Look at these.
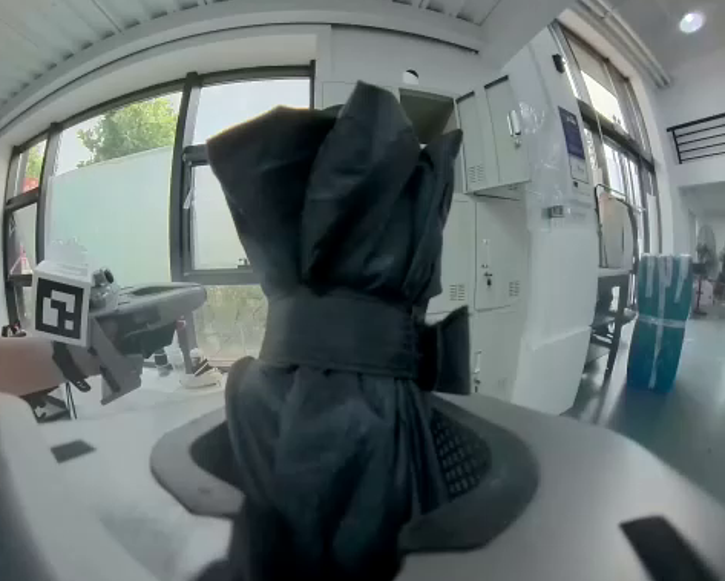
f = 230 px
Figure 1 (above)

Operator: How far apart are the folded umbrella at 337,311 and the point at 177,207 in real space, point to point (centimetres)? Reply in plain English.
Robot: Straight line: 169.4 centimetres.
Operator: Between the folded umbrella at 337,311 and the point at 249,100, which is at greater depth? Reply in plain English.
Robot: The point at 249,100, it's more distant.
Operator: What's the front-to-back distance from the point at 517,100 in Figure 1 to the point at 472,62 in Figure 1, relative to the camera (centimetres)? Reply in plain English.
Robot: 62.0 centimetres farther.
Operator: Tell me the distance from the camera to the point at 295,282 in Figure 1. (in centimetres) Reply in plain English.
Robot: Estimated at 8.3 centimetres.
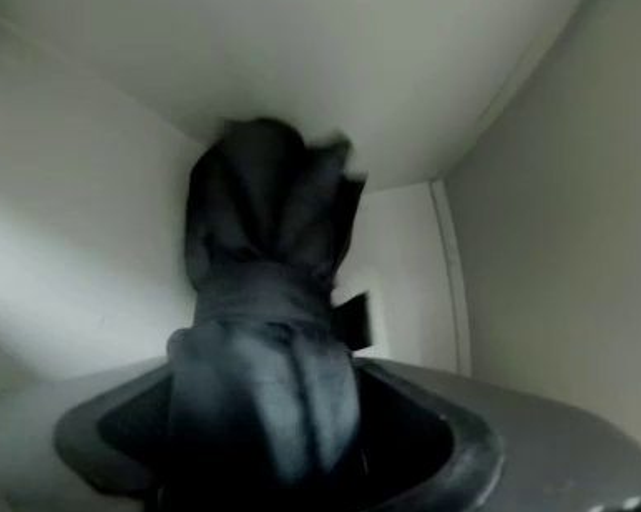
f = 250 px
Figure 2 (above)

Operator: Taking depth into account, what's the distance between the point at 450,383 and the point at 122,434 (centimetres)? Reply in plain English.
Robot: I'd say 10.3 centimetres.
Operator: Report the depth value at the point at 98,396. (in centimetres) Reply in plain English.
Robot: It's roughly 5.3 centimetres from the lens.
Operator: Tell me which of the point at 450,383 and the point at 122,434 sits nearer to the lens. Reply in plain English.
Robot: Should be the point at 122,434.
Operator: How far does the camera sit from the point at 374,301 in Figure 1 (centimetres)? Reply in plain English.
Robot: It's 8.3 centimetres away.
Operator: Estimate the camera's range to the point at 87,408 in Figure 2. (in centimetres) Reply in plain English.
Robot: I'd estimate 4.6 centimetres.
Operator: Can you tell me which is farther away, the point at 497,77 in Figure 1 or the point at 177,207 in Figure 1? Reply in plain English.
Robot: The point at 177,207 in Figure 1, it's more distant.
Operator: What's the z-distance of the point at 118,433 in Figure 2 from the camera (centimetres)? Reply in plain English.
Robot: The depth is 4.9 centimetres.
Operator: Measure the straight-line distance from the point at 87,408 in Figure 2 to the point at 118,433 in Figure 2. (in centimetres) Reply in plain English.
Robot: That's roughly 1.1 centimetres.
